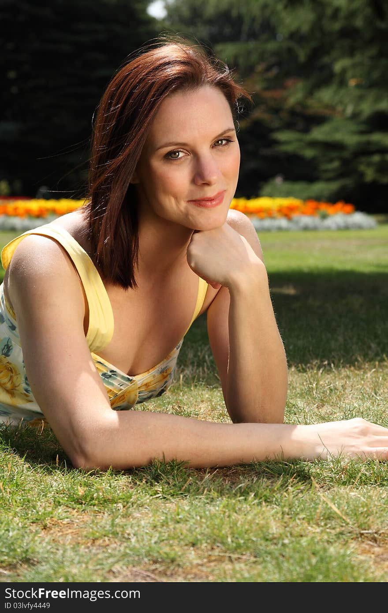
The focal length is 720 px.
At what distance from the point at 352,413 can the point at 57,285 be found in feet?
4.58

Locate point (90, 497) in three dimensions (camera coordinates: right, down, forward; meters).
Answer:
(-0.29, 0.53, 2.01)

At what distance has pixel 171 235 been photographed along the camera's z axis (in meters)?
2.54

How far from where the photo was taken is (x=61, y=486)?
6.86ft

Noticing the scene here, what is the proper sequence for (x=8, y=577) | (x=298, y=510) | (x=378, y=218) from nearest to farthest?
1. (x=8, y=577)
2. (x=298, y=510)
3. (x=378, y=218)

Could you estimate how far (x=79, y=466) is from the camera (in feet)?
7.16

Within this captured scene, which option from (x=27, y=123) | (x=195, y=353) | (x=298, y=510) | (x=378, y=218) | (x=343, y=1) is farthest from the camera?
(x=27, y=123)

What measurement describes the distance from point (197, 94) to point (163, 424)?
1022 millimetres

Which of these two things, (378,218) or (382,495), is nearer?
(382,495)

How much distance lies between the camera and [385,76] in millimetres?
14469

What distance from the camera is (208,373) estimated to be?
12.3 feet

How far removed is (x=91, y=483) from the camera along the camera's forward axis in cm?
210

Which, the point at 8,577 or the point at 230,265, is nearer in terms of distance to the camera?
the point at 8,577

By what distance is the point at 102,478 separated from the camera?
2119 millimetres

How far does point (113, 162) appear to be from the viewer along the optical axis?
7.31 feet

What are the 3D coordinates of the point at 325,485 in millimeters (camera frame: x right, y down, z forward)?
(385, 525, 2113)

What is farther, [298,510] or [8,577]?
[298,510]

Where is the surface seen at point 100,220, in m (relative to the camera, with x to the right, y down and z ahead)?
(-0.30, -0.28, 2.33)

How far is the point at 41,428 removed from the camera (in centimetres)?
274

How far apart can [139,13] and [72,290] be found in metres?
25.8

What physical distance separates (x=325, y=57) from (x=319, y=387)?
37.4 ft

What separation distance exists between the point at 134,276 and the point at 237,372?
1.61ft

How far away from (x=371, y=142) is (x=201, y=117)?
19.4 metres
